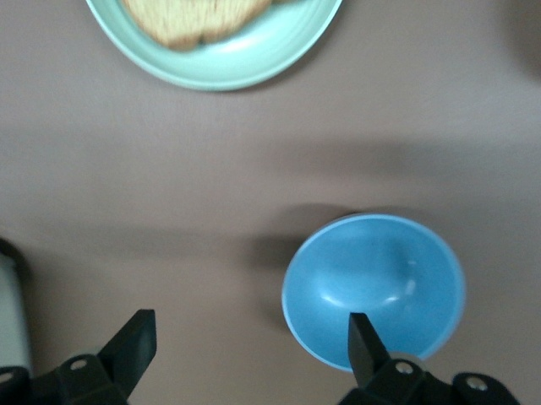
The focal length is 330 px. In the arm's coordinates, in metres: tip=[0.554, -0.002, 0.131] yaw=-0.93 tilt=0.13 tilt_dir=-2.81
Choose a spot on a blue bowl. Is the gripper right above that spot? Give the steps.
Blue bowl: pixel (376, 265)
Spot straight below the gripper: (267, 242)
Offset right in the picture ~ 0.097 m
Offset up in the picture ~ -0.020 m
Picture right, in the arm's axes = (cos(yaw), sin(yaw)) = (cos(-0.93), sin(-0.93)) = (0.598, -0.802)
Picture up, in the arm's axes = (-sin(yaw), cos(yaw)) = (0.802, 0.598)
Move = offset right * picture right + offset up * picture up = 0.097 * (0.598, -0.802) + (-0.020) * (0.802, 0.598) = (0.042, -0.090) m
Target = tip + move = (0.554, -0.002) + (0.042, -0.090) = (0.596, -0.092) m
Distance to move = sqrt(0.042**2 + (-0.090)**2) = 0.099 m
Lined up (within 0.02 m)? 0.099 >= 0.02, so no
